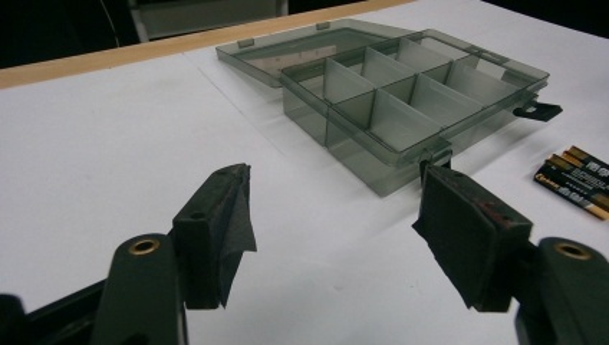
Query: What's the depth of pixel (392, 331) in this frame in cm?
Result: I'd say 15.1 centimetres.
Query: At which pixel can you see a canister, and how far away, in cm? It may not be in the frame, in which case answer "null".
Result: null
